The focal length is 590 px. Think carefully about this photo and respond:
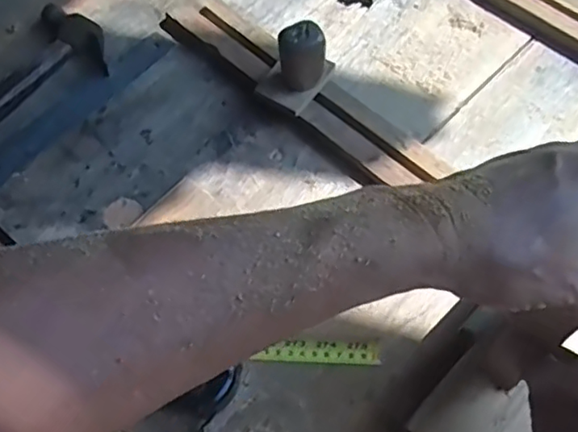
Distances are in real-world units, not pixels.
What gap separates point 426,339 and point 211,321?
32.4 centimetres

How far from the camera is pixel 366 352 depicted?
48.8 centimetres

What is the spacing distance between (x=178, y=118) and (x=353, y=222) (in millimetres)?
411

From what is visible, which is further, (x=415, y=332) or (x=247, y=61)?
(x=247, y=61)

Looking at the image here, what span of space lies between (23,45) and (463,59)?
0.479 m

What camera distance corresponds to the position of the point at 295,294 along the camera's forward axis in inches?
8.65

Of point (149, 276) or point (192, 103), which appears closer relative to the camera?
point (149, 276)

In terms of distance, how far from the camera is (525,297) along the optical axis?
0.252 m

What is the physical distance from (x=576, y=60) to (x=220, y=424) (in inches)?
20.55

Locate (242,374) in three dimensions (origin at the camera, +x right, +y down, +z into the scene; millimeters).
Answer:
(-37, 128, 480)

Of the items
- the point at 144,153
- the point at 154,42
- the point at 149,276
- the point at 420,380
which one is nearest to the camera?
the point at 149,276

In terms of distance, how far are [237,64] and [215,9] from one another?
0.077 metres

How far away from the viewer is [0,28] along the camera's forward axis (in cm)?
66.9

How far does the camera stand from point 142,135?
599 millimetres

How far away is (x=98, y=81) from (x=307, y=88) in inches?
8.83

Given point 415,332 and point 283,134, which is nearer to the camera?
point 415,332

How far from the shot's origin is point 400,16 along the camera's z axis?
0.672 metres

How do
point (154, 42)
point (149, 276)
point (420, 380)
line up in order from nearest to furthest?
point (149, 276), point (420, 380), point (154, 42)

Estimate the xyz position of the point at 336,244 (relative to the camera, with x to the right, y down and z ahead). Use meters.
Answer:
(0.018, 0.011, 0.225)

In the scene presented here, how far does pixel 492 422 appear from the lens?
46.2cm

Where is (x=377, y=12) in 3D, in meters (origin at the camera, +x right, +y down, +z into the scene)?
(0.100, -0.231, 0.673)

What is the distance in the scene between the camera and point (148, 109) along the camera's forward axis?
24.18 inches

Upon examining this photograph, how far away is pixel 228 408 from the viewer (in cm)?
46.7
